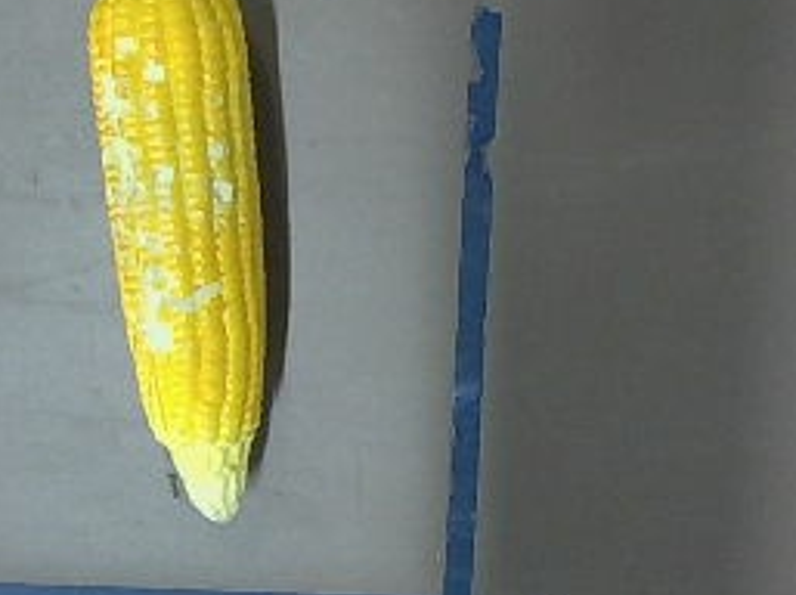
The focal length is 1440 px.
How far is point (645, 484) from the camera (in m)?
0.506
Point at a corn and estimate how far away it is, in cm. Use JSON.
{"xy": [168, 48], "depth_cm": 43.4}
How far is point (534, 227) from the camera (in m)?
0.491
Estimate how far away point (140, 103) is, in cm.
43.5
